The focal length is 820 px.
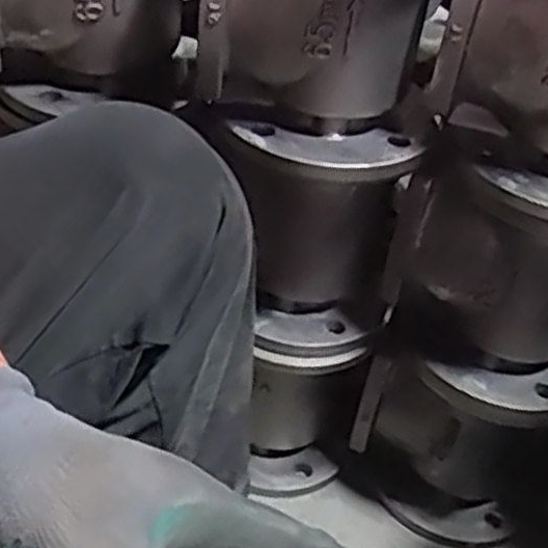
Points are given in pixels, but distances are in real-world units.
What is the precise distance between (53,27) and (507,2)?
0.33m

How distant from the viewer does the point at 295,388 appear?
0.89 meters

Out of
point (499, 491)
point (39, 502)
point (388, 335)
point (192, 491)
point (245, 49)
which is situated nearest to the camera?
point (39, 502)

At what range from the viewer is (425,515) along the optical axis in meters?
0.90

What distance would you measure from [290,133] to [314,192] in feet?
0.25

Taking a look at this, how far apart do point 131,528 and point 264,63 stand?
1.375ft

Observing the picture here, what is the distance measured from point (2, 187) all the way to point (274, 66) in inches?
10.90

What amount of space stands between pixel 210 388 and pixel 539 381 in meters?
0.38

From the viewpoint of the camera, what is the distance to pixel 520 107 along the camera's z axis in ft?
2.08

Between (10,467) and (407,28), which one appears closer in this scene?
(10,467)

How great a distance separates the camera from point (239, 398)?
59.5 centimetres

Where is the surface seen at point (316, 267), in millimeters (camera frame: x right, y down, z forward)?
(39, -7, 777)

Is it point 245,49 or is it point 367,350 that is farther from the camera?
point 367,350

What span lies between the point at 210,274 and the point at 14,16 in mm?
266

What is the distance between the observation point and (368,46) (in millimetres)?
580

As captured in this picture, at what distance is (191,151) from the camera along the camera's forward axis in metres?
0.44

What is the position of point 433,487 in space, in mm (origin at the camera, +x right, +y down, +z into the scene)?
(168, 225, 904)

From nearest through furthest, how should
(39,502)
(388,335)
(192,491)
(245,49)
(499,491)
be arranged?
(39,502), (192,491), (245,49), (388,335), (499,491)

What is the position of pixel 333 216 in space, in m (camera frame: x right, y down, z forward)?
(0.053, -0.052, 0.747)

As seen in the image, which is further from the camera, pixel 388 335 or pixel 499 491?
pixel 499 491

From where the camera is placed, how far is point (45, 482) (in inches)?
11.61

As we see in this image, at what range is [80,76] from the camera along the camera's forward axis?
61.8cm

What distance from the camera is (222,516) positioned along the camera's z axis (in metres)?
0.33
